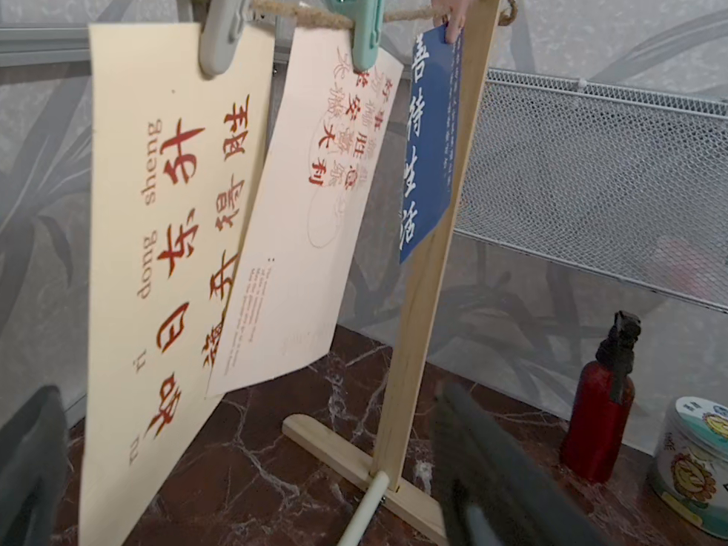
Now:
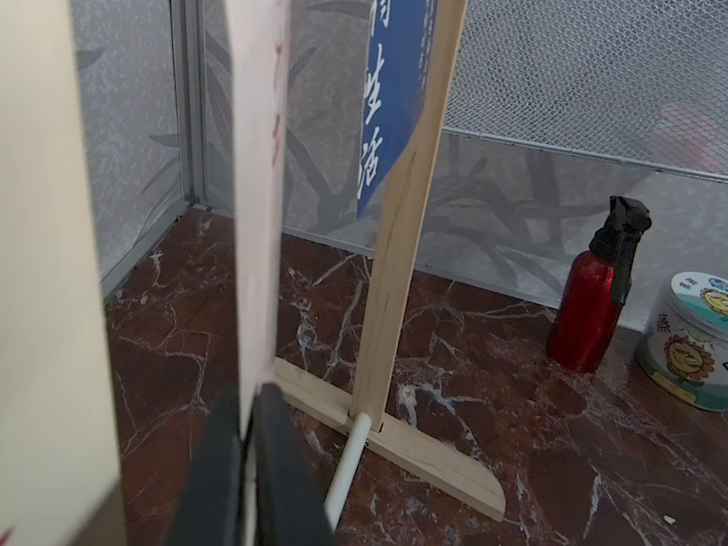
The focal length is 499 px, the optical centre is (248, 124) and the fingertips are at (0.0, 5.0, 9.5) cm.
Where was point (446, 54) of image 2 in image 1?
[461, 163]
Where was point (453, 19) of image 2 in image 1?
[465, 138]
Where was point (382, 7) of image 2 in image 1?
[415, 123]
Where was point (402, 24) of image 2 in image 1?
[429, 136]
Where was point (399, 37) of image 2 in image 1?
[428, 144]
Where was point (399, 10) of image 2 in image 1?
[427, 127]
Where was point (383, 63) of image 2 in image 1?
[416, 159]
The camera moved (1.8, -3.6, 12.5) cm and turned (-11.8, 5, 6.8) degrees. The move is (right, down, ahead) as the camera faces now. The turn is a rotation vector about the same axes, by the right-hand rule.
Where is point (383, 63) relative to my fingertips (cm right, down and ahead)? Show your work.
Match in image 1: (416, 159)
Lens distortion: small, but non-square pixels can throw off triangulation
Depth ≈ 20.7 cm
Right of the camera = (x - centre x) × depth / focal length = (383 - 248) × 20.7 / 499 = 5.6 cm
Down from the camera = (y - centre y) × depth / focal length = (63 - 124) × 20.7 / 499 = -2.5 cm
Offset = (right, down, depth) - fingertips = (5.6, -2.5, 20.7) - (0.0, 5.0, 9.5) = (5.6, -7.5, 11.2) cm
Between the fingers? no
